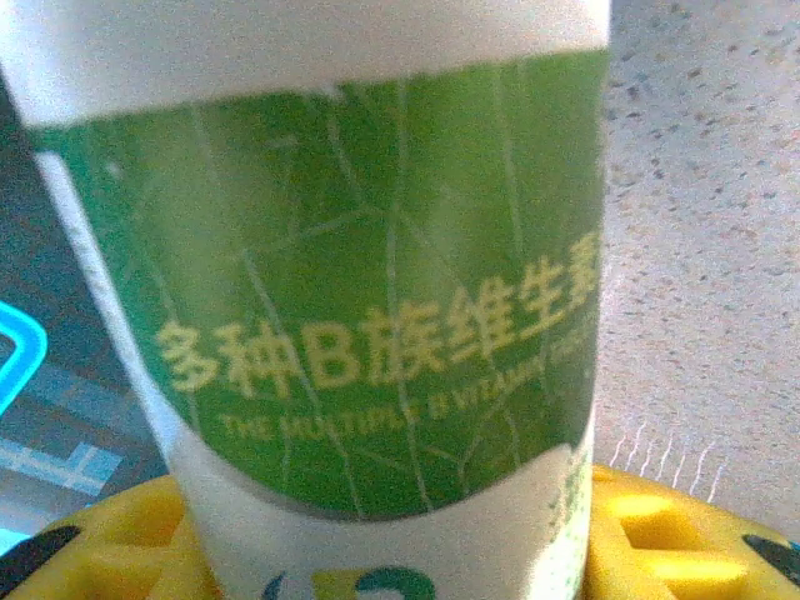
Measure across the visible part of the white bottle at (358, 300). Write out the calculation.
Physical span ~ 5.1 cm
Edges: (95, 300), (598, 300)
Apparent span = 598 - 95 = 503 px
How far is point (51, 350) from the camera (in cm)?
34.7
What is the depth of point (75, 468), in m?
0.36
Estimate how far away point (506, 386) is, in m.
0.05
